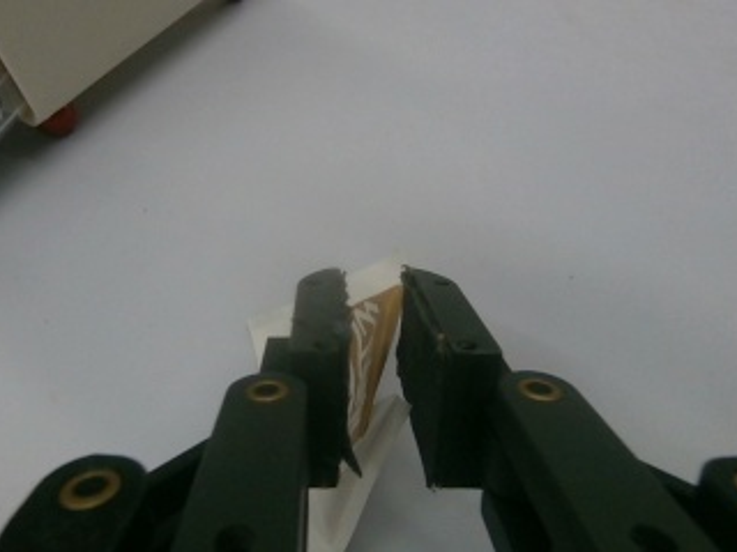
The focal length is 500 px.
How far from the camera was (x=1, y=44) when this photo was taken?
14.7 centimetres

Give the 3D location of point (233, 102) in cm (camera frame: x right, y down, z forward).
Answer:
(-5.6, -7.2, 20.4)

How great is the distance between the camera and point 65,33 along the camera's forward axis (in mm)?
166

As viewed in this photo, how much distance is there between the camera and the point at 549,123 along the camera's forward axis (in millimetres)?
199

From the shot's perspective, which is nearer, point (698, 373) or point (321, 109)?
point (698, 373)

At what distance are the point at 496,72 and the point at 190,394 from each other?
17.9 centimetres

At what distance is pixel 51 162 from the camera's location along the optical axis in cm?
18.2

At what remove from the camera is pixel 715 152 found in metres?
0.19

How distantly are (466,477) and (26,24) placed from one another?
18.4 cm

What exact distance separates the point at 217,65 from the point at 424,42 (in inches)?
3.73

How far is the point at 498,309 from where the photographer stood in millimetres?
150

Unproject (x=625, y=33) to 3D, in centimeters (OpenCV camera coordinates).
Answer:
(11.6, -11.1, 23.7)

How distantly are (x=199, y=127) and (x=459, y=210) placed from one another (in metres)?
0.11

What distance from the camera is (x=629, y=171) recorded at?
7.26 inches

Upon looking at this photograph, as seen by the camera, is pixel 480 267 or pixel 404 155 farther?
pixel 404 155

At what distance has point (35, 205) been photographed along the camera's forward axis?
169 mm

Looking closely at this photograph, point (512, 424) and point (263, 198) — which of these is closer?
point (512, 424)

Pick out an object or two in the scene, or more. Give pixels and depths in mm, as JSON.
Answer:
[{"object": "open box", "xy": [70, 44], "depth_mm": 169}]
